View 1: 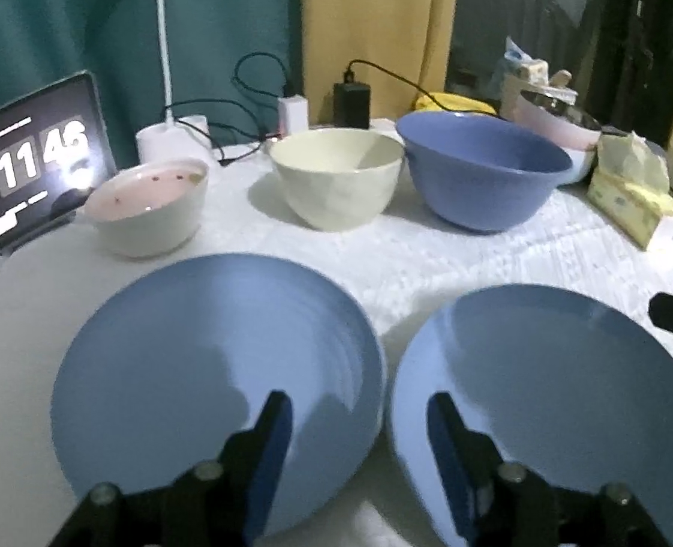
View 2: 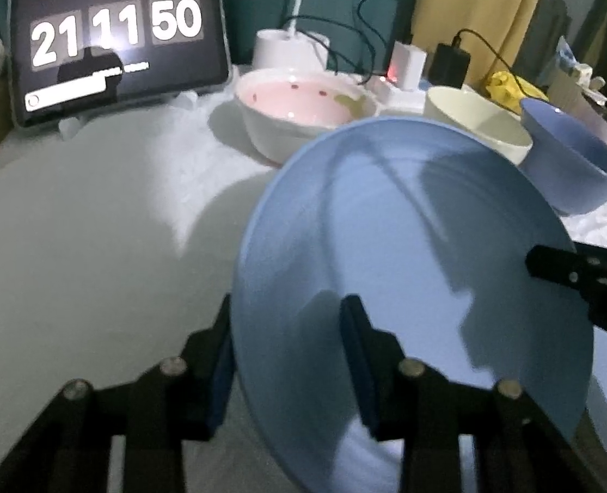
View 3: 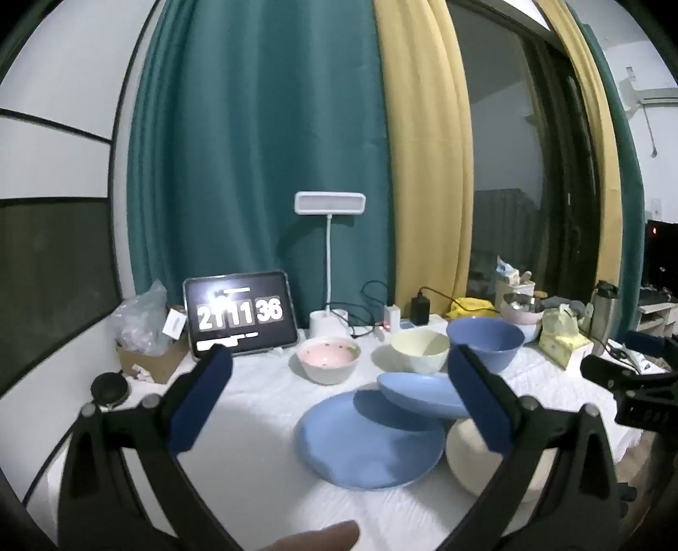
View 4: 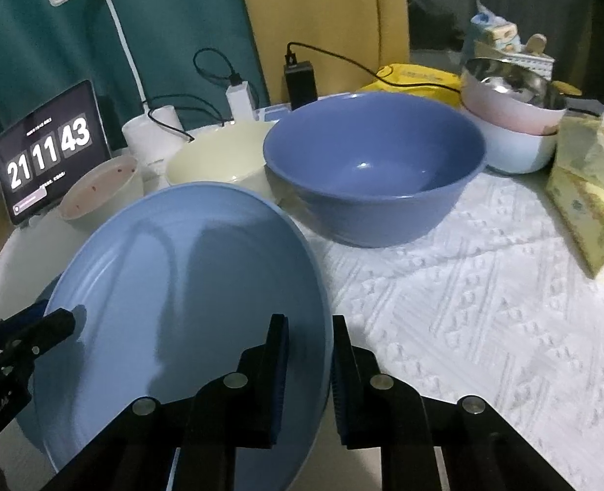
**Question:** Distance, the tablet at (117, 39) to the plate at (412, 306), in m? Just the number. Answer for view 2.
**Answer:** 0.351

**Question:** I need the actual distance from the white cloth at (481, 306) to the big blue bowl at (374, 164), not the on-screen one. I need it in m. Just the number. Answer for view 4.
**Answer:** 0.162

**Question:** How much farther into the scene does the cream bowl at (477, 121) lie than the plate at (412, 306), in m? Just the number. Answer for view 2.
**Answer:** 0.175

